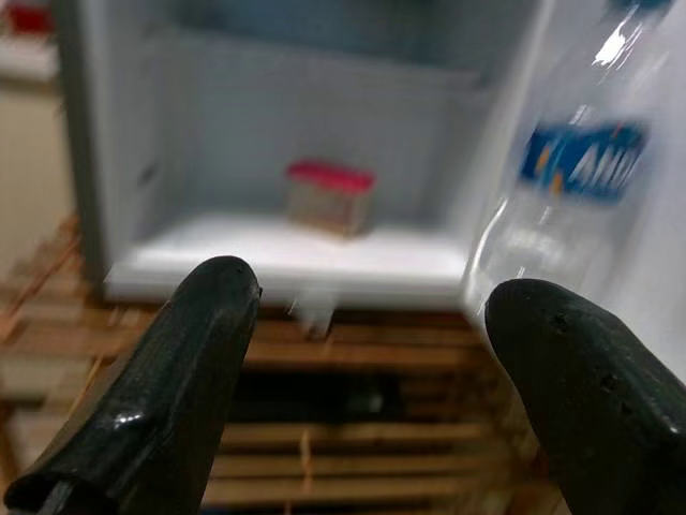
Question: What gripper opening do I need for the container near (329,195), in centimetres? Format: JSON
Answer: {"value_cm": 9.0}

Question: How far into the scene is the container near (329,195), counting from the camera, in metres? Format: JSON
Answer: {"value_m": 0.466}

